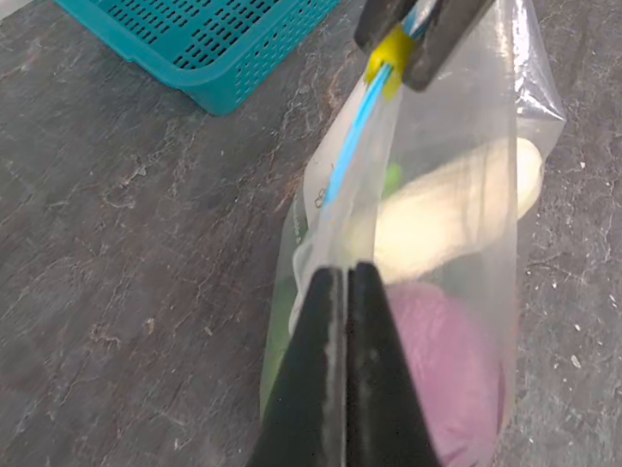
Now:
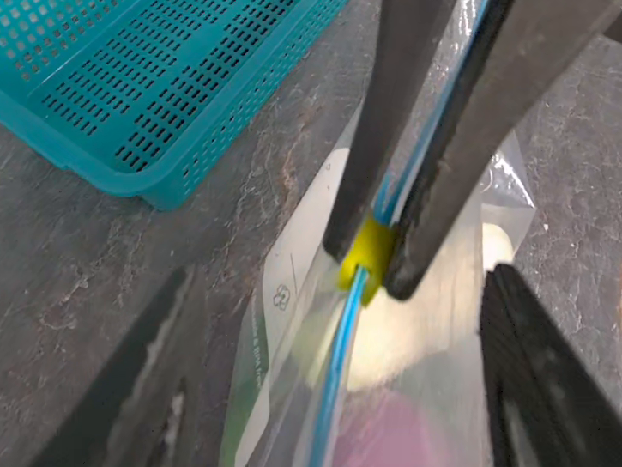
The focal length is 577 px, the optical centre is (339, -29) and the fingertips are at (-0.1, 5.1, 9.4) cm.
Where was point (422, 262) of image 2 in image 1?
[438, 54]
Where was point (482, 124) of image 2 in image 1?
out of view
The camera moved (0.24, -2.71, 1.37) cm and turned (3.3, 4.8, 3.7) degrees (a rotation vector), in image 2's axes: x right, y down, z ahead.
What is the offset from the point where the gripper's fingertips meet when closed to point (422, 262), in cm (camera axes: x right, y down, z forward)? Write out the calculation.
Match in image 1: (438, 54)
Lens distortion: small
Without the rotation = (438, 54) rotated by (-3.3, -4.8, -3.7) degrees = (396, 82)
Parallax in y = 82 − 262 = -180 px
Pixels from centre = 82 − (-29) = 111 px
Depth = (focal length × move down − pixels from centre × move ahead) ÷ parallax = (577 × (-2.71) − 111 × 1.37) ÷ (-180) = (-1563.67 − 152.07) ÷ (-180) = -1715.74 ÷ (-180) = 9.5 cm
Right of the camera ≈ 1.4 cm
Down from the camera ≈ 4.5 cm
Offset = (right, down, depth) − fingertips = (1.4, 4.5, 9.5) − (-0.1, 5.1, 9.4) = (1.5, -0.6, 0.1) cm
Between the fingers? yes
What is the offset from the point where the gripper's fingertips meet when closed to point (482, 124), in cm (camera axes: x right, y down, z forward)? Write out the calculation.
Match in image 1: out of view, so can't triangulate
Depth ≈ 10.1 cm
Right of the camera ≈ 2.5 cm
Down from the camera ≈ 2.5 cm
Offset = (right, down, depth) − fingertips = (2.5, 2.5, 10.1) − (-0.1, 5.1, 9.4) = (2.6, -2.6, 0.7) cm
Between the fingers? no
